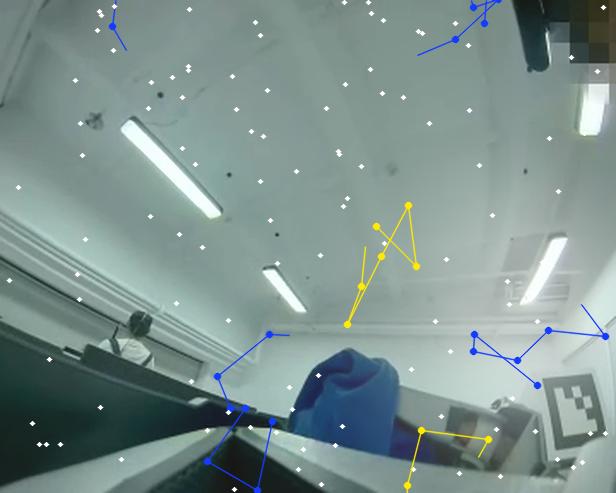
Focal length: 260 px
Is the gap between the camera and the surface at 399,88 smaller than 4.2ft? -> No.
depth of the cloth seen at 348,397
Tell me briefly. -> Estimated at 0.6ft.
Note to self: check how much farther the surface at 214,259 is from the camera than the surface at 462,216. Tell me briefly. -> 3.1ft.
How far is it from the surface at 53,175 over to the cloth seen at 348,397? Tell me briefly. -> Somewhere around 11.2ft.
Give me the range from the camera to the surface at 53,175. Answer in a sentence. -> Its depth is about 6.5ft.
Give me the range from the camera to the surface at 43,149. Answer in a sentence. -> The camera is 6.2ft from the surface at 43,149.
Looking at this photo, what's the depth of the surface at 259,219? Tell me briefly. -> Around 10.7ft.
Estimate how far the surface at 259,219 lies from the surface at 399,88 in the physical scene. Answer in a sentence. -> I get 6.7ft.
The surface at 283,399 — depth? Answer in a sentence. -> It's about 11.9ft away.
